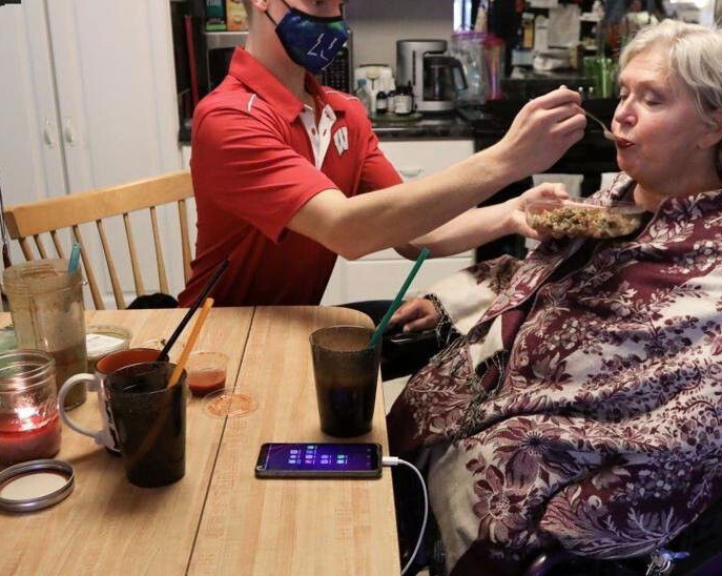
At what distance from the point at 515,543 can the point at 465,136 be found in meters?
2.14

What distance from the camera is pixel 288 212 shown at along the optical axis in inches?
59.4

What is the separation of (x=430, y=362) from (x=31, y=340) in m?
0.80

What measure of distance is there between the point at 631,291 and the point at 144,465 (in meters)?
0.85

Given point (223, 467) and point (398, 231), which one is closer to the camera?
point (223, 467)

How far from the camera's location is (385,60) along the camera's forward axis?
370cm

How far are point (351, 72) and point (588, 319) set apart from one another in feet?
7.60

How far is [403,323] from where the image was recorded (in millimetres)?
1813

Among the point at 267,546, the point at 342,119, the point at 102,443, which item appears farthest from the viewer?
the point at 342,119

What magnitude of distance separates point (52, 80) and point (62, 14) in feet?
0.76

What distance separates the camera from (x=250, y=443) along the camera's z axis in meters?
1.11

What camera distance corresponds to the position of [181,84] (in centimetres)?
330

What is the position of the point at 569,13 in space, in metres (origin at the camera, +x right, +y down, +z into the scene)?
(0.83, -1.10, 3.57)

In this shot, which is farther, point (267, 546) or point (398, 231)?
point (398, 231)

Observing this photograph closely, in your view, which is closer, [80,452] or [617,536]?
[80,452]

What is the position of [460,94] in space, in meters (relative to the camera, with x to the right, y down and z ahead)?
(0.40, -0.79, 3.60)

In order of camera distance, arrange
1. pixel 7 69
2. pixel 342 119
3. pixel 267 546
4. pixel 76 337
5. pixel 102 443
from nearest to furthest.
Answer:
pixel 267 546
pixel 102 443
pixel 76 337
pixel 342 119
pixel 7 69

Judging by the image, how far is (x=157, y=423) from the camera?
3.16ft

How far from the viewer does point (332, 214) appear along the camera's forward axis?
1.46 meters

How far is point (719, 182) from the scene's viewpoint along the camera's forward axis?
1525 millimetres

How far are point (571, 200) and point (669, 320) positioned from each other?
0.38 meters

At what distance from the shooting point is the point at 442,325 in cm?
180

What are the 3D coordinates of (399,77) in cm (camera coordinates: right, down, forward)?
(16, -87, 364)
